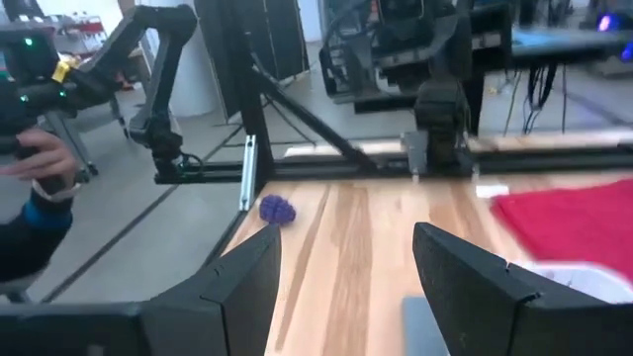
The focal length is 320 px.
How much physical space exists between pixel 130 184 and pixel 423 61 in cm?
306.0

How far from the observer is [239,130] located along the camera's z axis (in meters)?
3.69

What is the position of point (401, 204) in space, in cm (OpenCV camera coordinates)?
(14.5, 4.2, 55.6)

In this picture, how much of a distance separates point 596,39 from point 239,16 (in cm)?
96.4

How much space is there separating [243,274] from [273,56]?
16.569ft

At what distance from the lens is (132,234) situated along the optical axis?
210.6 centimetres

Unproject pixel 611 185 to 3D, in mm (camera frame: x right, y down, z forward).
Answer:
(476, 9, 513)

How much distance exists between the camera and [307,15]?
192.74 inches

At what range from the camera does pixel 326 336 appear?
35.2cm

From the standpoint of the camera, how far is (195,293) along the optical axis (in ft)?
0.20

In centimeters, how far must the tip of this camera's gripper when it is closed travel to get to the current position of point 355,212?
44.9

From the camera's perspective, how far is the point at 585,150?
0.61 m

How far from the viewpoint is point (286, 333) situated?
36.3 centimetres

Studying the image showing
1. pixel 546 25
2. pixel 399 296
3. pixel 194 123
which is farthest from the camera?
pixel 194 123

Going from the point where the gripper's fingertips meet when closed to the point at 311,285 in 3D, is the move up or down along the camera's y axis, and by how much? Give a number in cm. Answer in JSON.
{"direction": "down", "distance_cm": 12.0}

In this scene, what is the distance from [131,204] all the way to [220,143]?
1.18 metres

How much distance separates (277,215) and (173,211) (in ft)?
6.65

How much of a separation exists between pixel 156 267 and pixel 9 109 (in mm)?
1489

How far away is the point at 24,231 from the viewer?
1.830ft

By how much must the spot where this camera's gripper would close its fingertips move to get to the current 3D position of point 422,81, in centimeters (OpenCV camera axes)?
(9.7, -11.9, 21.9)

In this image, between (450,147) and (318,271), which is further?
(450,147)

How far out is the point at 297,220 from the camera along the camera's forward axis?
0.56 m

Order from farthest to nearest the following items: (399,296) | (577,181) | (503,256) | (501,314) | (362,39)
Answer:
(577,181), (503,256), (399,296), (362,39), (501,314)

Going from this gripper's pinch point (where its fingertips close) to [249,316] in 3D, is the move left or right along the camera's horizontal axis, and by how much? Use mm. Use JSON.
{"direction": "left", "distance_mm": 26}

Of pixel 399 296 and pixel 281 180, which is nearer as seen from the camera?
pixel 399 296

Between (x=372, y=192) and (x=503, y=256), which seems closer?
(x=503, y=256)

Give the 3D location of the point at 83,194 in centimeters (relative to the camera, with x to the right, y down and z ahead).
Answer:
(-204.2, 12.7, 277.3)
